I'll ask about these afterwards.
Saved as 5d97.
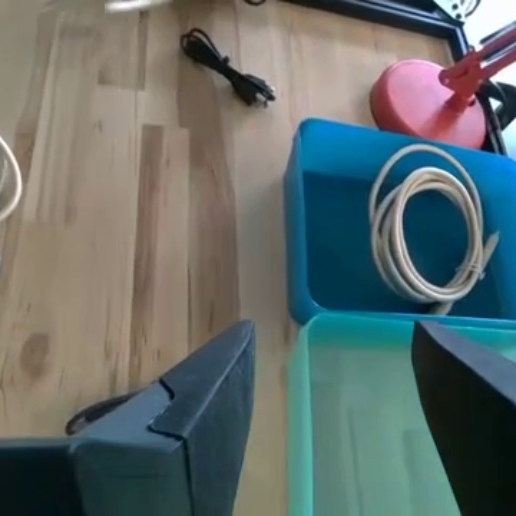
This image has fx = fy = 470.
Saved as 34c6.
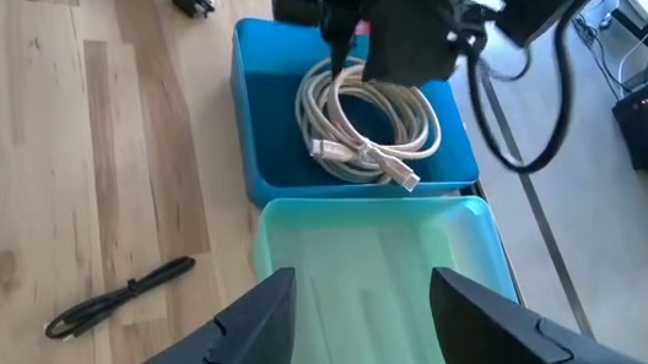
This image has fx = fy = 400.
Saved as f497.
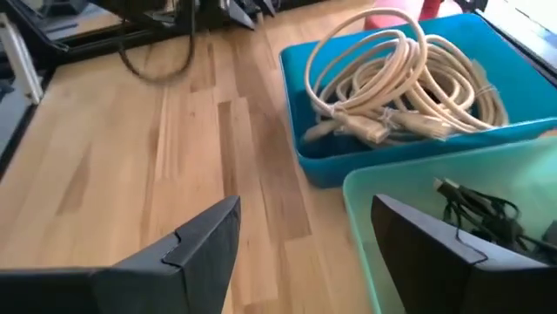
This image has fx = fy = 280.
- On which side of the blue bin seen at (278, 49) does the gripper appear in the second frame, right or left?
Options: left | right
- right
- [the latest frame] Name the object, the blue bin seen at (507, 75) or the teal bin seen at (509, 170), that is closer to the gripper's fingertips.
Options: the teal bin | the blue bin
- the teal bin
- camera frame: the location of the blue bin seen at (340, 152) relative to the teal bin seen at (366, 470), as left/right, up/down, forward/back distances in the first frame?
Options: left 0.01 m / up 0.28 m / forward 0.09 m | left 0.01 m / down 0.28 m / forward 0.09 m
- left 0.01 m / up 0.28 m / forward 0.09 m
